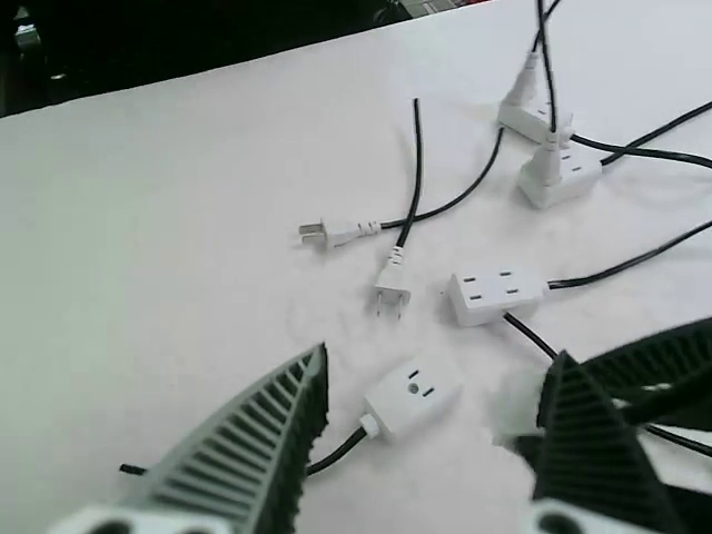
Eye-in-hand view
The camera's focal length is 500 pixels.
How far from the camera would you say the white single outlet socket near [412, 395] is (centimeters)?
26.9 centimeters
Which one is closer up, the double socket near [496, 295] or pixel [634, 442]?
pixel [634, 442]
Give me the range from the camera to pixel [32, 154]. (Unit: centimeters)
40.6 centimeters
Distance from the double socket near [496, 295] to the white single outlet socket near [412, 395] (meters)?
0.074 meters
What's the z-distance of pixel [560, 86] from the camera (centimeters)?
39.6 centimeters
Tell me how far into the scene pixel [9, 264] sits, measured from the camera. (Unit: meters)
0.346 meters
